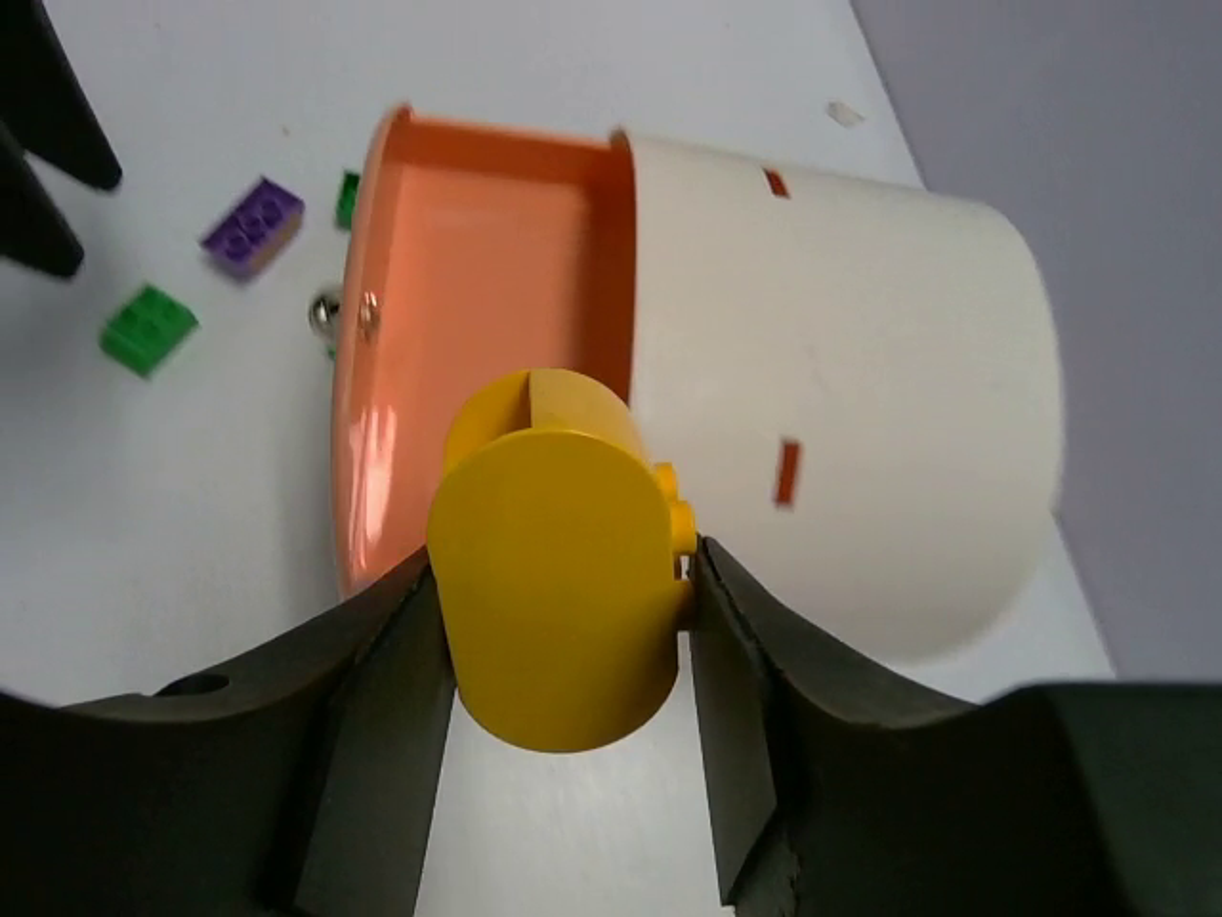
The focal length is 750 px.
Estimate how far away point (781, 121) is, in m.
0.610
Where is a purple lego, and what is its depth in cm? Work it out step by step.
Position in the image: (252, 234)
Edges: (220, 266), (291, 194)
Apparent span = √((291 − 220)² + (266 − 194)²) = 101 px
Real span ≈ 6.7 cm
Distance = focal length × real span / apparent span = 750 × 6.7 / 101 = 49.8 cm
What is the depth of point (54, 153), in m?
0.307
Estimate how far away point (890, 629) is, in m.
0.297
